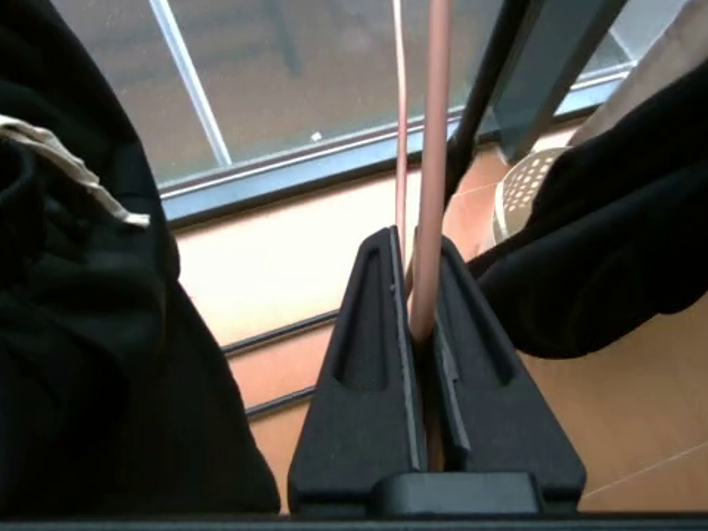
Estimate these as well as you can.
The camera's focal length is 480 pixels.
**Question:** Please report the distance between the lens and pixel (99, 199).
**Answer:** 34.6 centimeters

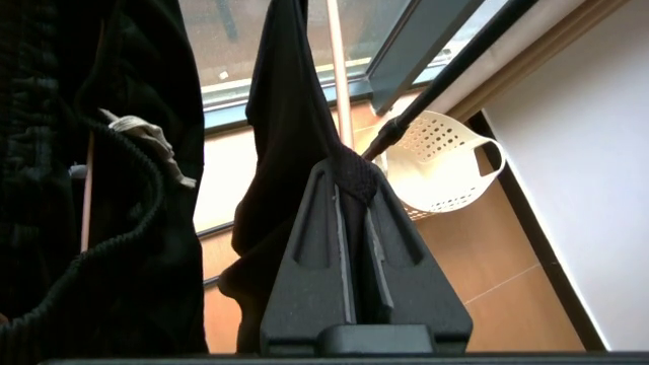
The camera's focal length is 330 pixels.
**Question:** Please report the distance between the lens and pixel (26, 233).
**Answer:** 15.2 centimeters

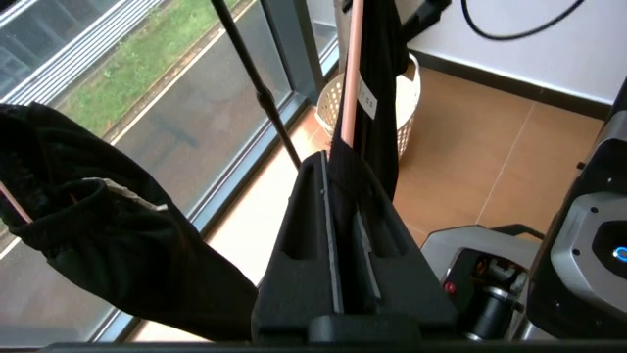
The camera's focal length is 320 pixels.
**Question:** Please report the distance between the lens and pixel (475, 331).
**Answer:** 91.3 centimeters

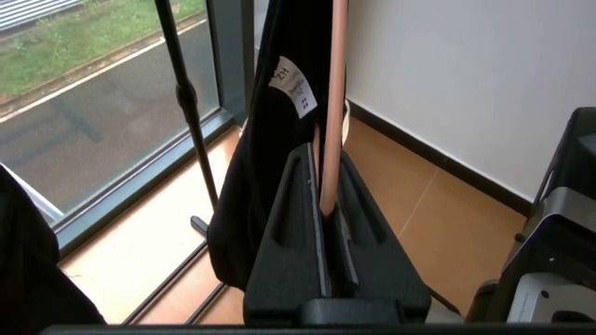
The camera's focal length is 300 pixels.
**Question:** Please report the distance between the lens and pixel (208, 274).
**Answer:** 113.4 centimeters

